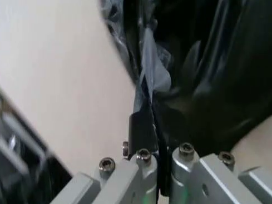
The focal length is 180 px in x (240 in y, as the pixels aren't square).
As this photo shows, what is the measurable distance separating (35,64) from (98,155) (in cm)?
28.0

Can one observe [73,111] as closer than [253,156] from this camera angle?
No

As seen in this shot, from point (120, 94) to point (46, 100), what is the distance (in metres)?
0.264

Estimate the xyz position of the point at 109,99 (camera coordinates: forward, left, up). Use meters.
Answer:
(0.483, 0.072, 0.006)

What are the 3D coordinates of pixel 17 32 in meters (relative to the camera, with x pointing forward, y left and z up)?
(0.491, 0.328, 0.144)

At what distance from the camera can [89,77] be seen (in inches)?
18.73

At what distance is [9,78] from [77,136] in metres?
0.262

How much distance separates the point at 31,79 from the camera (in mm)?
547

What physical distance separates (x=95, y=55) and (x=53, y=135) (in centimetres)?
31.5

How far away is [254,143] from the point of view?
0.401m

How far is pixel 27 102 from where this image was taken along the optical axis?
1.956 feet

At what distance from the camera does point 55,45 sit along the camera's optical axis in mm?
469

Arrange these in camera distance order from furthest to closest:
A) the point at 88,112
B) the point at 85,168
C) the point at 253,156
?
the point at 85,168 > the point at 88,112 > the point at 253,156

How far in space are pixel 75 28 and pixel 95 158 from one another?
31.9cm

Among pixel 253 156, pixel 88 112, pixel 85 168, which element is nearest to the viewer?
pixel 253 156

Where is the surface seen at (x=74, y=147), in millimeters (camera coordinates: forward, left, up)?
(612, 212, -117)

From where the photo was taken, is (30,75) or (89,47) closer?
(89,47)

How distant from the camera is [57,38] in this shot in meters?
0.458

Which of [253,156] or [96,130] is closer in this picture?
[253,156]

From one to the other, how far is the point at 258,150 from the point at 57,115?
557 mm

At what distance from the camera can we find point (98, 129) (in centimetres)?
54.1

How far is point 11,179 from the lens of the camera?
92.6 centimetres

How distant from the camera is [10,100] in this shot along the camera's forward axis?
0.620 meters
